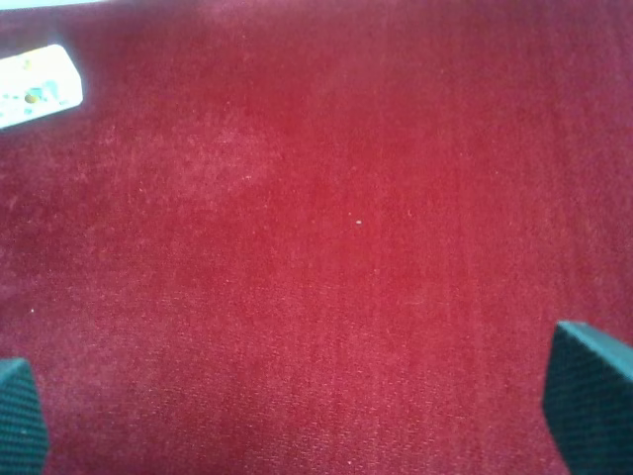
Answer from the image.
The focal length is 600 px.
<question>What's the range from the camera to pixel x=441, y=102?
[A] 71.3 inches [B] 37.5 inches [C] 19.8 inches [D] 10.4 inches</question>
<answer>[C] 19.8 inches</answer>
<question>Please verify whether the lens is less than 30 inches from pixel x=357, y=50.
[A] Yes [B] No</question>
<answer>[A] Yes</answer>
<question>Range to pixel x=272, y=363?
[A] 10.3 inches [B] 15.3 inches [C] 7.0 inches</question>
<answer>[B] 15.3 inches</answer>
<question>Find the depth of pixel x=388, y=437.
[A] 7.5 inches [B] 25.9 inches [C] 14.0 inches [D] 4.1 inches</question>
<answer>[C] 14.0 inches</answer>
<question>How far does the camera sit from pixel x=30, y=135?
[A] 20.9 inches [B] 37.1 inches</question>
<answer>[A] 20.9 inches</answer>
<question>camera to pixel x=408, y=75 distance pls
[A] 20.6 inches [B] 12.3 inches</question>
<answer>[A] 20.6 inches</answer>
